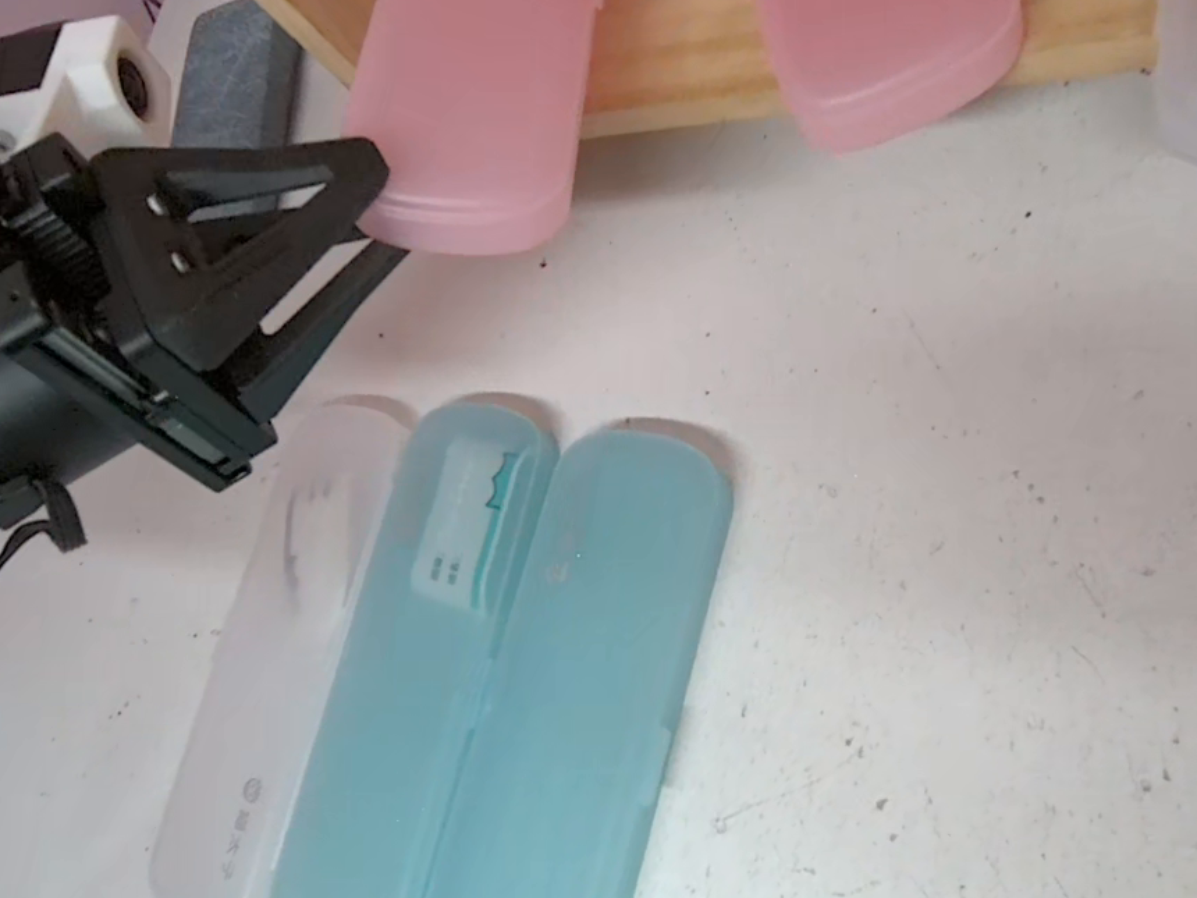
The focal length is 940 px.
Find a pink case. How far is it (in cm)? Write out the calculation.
Pixel: (472, 74)
Edges: (377, 1), (591, 34)
Span in the image = √((591 - 377)² + (34 - 1)²) = 217 px
Actual span ≈ 7.8 cm
Depth = focal length × actual span / span in the image = 940 × 7.8 / 217 = 33.8 cm
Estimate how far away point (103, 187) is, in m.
0.269
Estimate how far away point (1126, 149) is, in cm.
33.1
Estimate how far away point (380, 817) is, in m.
0.369
